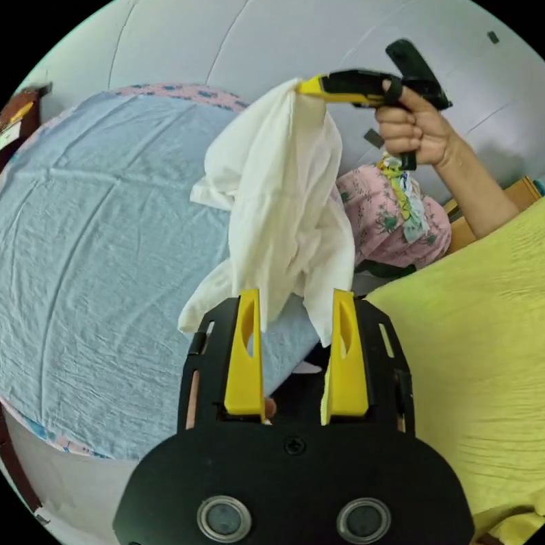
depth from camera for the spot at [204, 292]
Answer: 415 millimetres
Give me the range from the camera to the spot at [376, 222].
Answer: 1404 millimetres
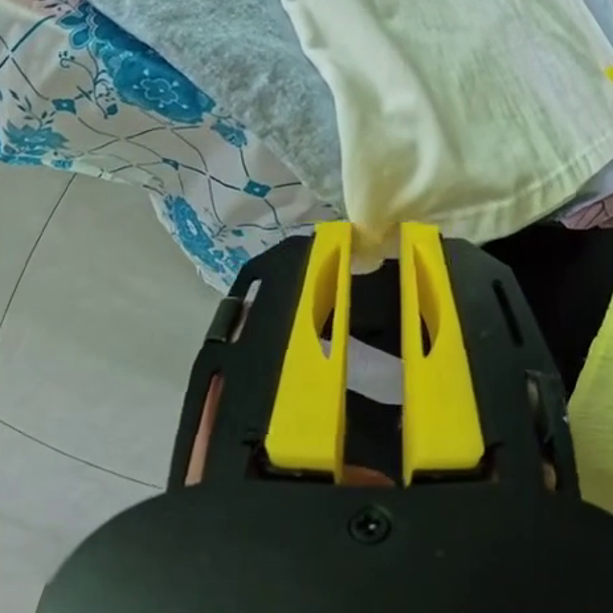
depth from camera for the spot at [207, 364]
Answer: 83 millimetres
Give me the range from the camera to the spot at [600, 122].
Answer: 370 millimetres
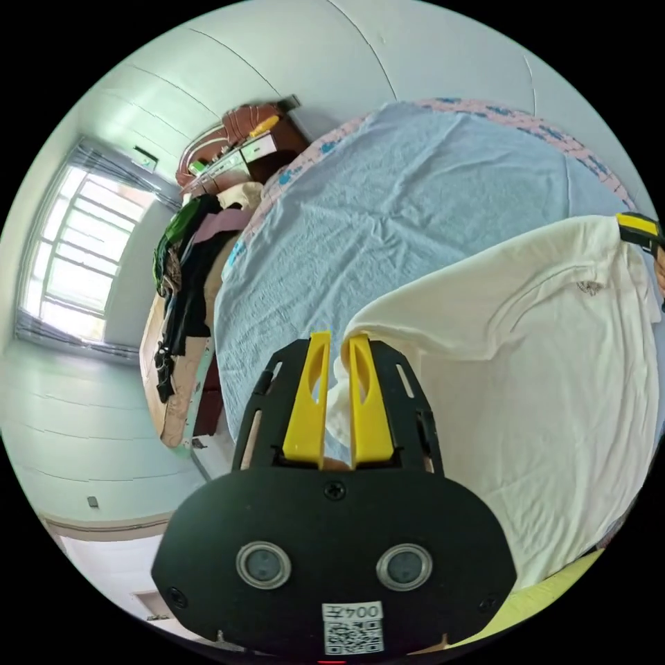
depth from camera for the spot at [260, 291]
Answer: 493 millimetres
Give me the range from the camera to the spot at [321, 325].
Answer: 381 millimetres
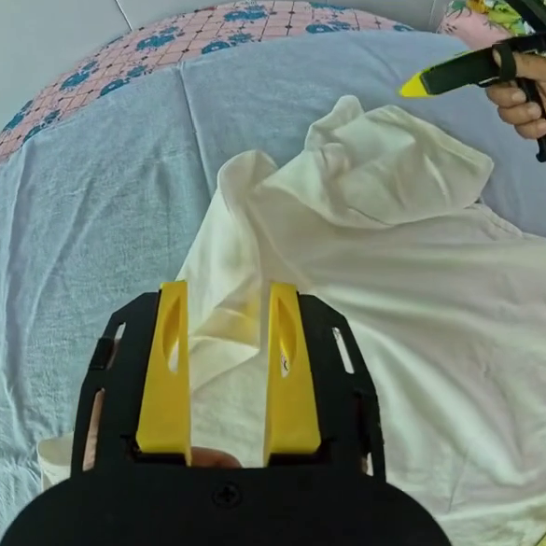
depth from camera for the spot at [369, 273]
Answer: 291 millimetres
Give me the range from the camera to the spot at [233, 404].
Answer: 255 millimetres
